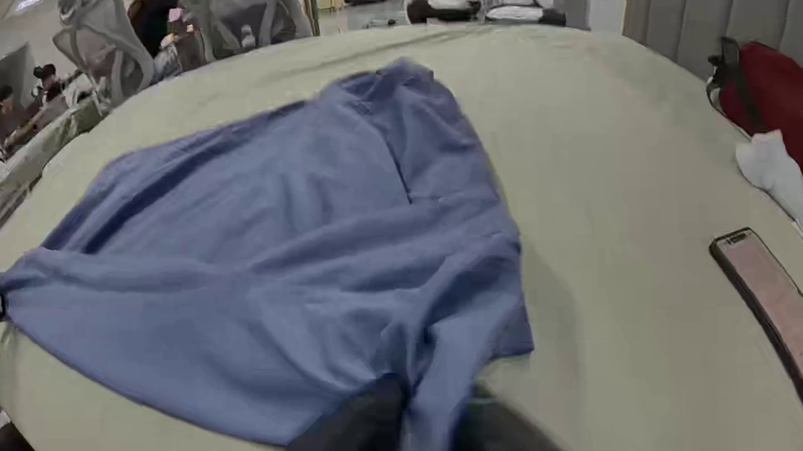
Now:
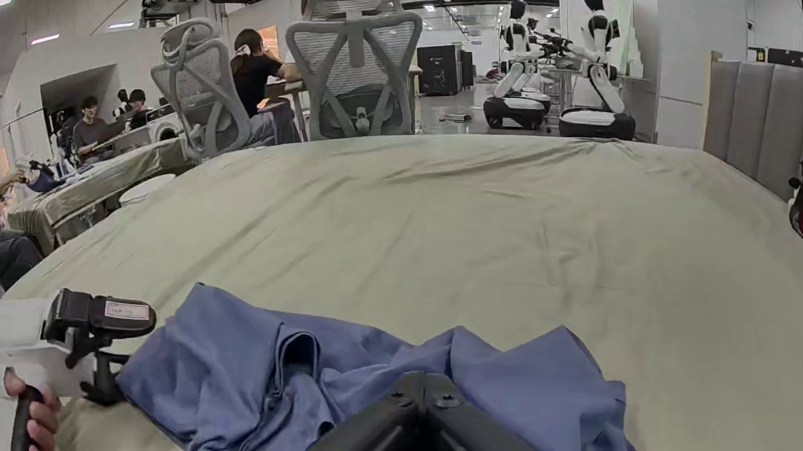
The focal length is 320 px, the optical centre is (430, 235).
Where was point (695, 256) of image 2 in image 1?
[563, 118]
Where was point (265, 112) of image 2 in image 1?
[169, 48]
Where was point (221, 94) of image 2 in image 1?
[122, 41]
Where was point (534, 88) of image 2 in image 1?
out of view
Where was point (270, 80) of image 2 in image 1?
[172, 16]
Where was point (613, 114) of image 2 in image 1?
[541, 9]
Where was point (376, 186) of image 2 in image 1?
[242, 93]
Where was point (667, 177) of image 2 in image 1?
[563, 53]
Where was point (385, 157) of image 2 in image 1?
[265, 65]
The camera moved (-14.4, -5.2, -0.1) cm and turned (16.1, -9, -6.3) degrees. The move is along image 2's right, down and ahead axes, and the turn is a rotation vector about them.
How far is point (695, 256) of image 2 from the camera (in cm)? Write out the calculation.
Match in image 1: (563, 118)
Lens distortion: too large to triangulate
Depth by eye ≈ 35.0 cm
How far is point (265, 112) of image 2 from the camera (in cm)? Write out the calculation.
Match in image 1: (169, 48)
Lens distortion: too large to triangulate
Depth by eye ≈ 154.5 cm
